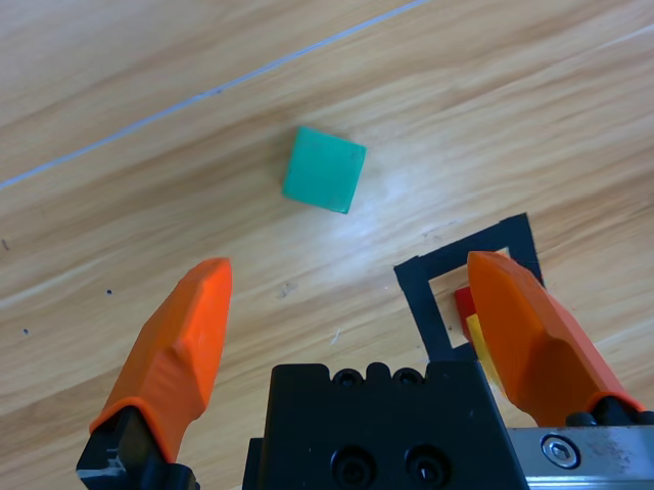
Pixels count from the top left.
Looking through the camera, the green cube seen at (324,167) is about 225mm away.
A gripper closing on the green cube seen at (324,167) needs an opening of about 41mm.
